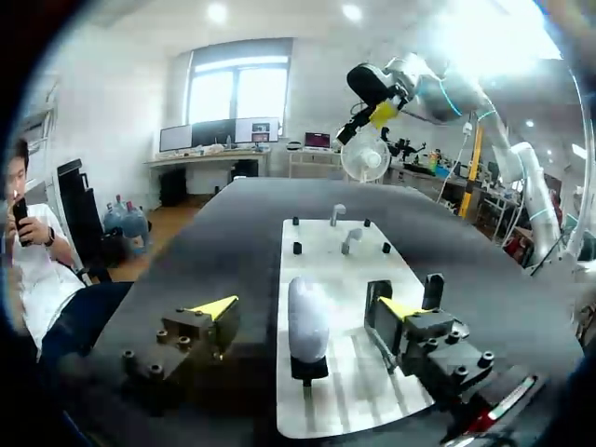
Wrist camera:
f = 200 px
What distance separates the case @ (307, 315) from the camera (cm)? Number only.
9.4
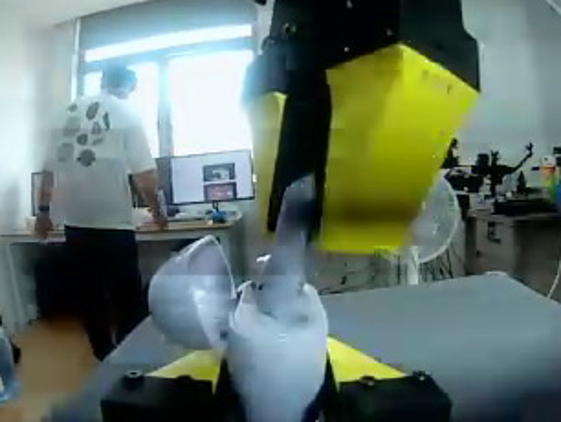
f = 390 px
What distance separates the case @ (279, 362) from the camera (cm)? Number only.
9.0
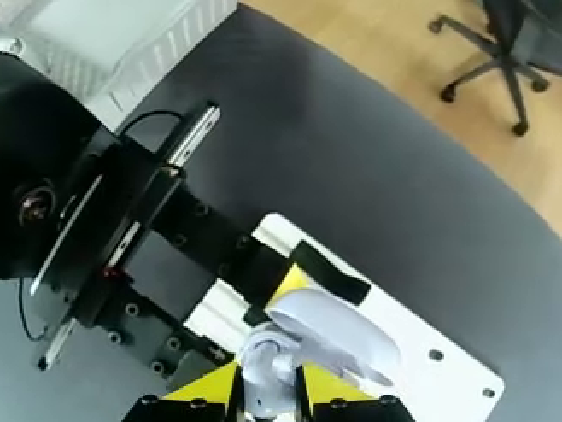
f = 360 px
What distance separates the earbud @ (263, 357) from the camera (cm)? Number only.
10.3
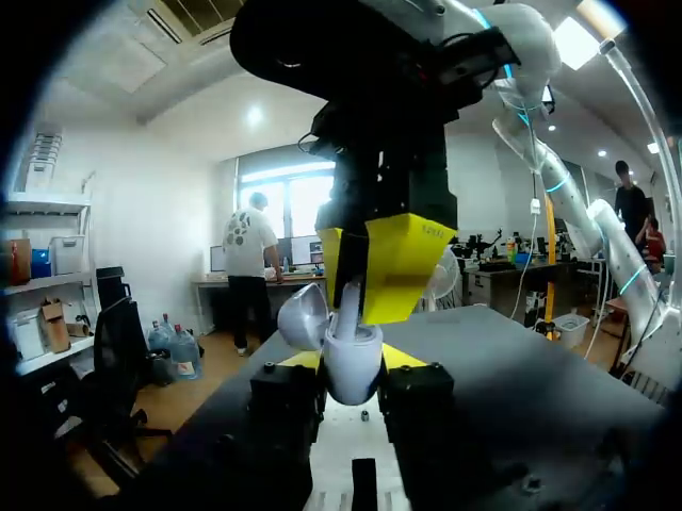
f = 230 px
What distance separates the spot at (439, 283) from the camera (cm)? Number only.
113.5
